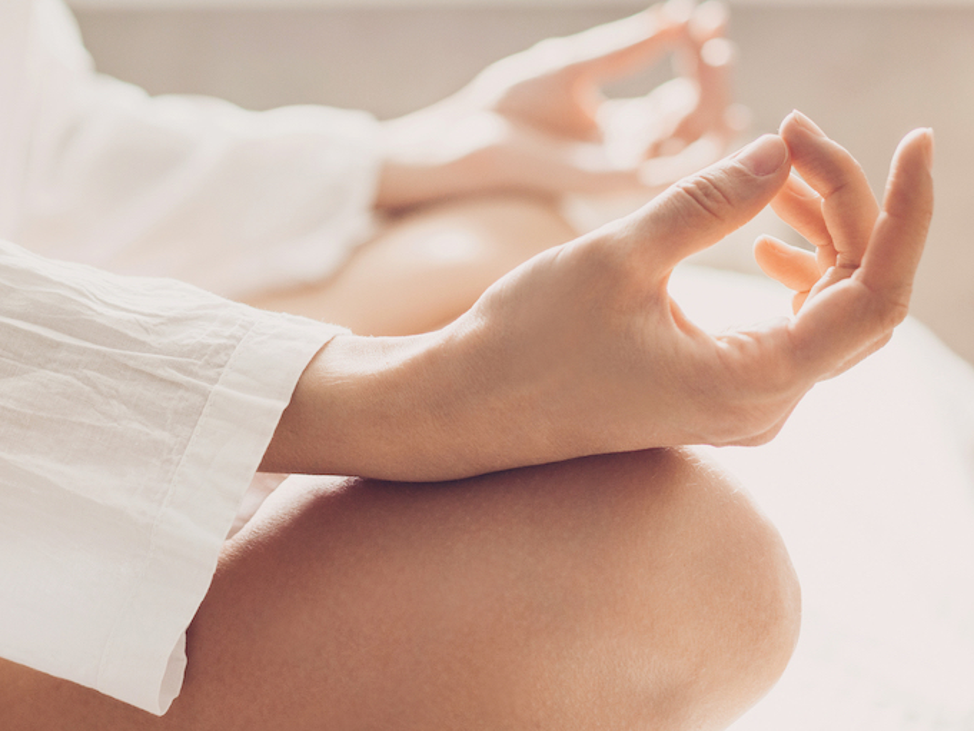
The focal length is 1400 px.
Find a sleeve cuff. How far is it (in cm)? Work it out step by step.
Position in the image: (203, 508)
Endpoints: (120, 700), (289, 316)
Size in pixels = √((289 − 120)² + (700 − 316)²) = 420 px
Physical size ≈ 13.0 cm
Distance = focal length × physical size ÷ size in pixels = 1400 × 13.0 ÷ 420 = 43.3 cm
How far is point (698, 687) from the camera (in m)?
0.458
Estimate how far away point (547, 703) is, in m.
0.448
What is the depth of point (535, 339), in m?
0.426
